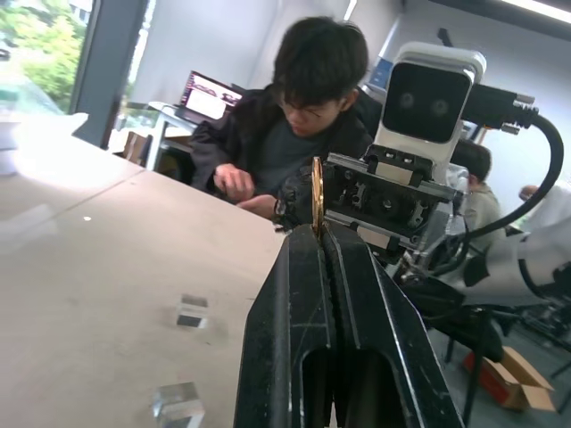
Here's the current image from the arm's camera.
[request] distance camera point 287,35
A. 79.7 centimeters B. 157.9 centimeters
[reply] A
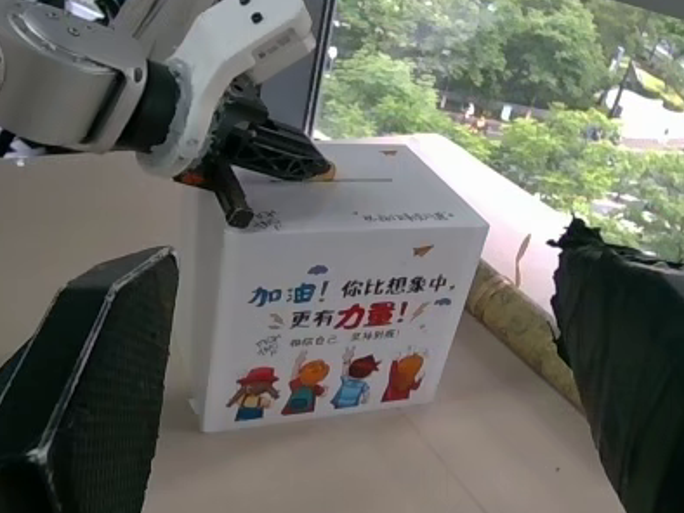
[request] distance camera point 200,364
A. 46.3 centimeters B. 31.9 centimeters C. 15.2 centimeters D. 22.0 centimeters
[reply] A
